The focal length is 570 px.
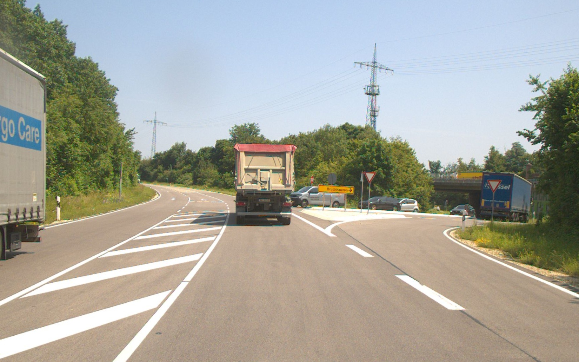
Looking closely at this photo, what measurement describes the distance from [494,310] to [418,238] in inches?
506

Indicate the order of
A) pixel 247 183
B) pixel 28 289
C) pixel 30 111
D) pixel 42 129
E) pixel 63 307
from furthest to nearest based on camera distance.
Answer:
pixel 247 183 > pixel 42 129 > pixel 30 111 > pixel 28 289 > pixel 63 307

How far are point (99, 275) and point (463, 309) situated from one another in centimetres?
602

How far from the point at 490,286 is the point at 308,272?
3170 millimetres

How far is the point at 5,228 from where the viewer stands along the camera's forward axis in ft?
36.1

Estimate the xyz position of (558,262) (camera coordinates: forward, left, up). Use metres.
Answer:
(13.26, -6.26, -1.80)

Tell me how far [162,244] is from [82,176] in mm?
35088

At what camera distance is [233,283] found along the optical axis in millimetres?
9217

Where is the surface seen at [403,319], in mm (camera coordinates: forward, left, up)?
(6849, -1381, -1593)

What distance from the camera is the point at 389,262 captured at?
12.4 meters

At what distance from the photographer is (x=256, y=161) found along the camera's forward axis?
2401cm

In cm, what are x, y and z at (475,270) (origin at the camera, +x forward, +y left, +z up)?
(1139, -373, -172)

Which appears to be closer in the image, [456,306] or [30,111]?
[456,306]

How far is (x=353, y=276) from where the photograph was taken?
33.4 ft

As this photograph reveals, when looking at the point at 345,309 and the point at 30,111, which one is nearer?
the point at 345,309

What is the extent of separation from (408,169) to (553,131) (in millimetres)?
49904

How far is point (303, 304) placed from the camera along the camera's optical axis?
7559 mm

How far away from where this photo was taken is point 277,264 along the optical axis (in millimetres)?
11735

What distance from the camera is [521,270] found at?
38.4ft

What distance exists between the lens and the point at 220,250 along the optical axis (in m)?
14.4

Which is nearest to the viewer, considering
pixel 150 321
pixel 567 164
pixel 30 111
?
pixel 150 321

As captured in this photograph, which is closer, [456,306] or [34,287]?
[456,306]

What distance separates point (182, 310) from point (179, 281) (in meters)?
2.41
